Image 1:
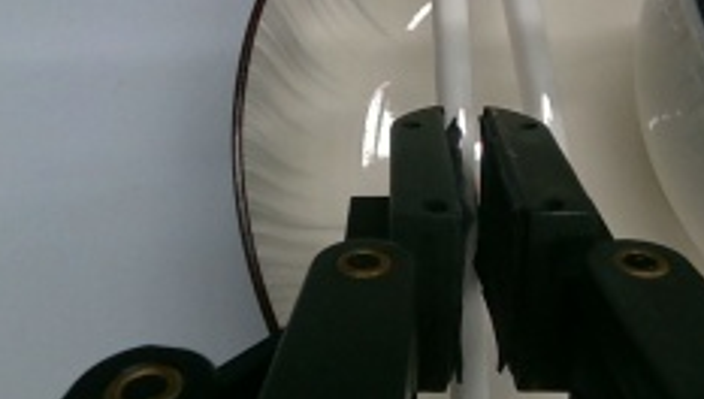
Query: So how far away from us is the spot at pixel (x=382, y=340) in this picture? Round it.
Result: Roughly 6 cm from the viewpoint.
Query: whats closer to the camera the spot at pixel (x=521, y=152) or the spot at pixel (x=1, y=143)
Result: I'd say the spot at pixel (x=521, y=152).
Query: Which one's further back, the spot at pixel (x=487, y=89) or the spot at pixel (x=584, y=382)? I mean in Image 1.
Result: The spot at pixel (x=487, y=89) sits farther back.
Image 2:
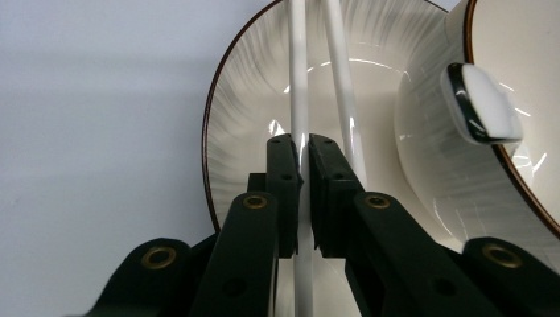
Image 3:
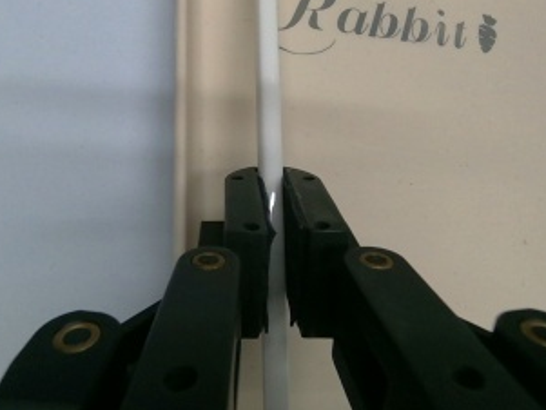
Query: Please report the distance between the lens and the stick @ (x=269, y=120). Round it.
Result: I'd say 11 cm.
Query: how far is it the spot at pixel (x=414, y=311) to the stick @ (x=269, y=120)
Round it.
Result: approx 7 cm
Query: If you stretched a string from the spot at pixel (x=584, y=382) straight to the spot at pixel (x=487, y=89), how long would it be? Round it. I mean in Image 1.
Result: I'd say 9 cm.
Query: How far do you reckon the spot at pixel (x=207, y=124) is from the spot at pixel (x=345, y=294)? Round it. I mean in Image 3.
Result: Best guess: 7 cm.
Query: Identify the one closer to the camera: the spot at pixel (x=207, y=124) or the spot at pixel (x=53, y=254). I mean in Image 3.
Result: Should be the spot at pixel (x=53, y=254).
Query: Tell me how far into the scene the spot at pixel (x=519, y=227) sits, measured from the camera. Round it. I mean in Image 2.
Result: The camera is 8 cm from the spot at pixel (x=519, y=227).
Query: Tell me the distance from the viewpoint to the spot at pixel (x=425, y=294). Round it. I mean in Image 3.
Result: That's 7 cm.
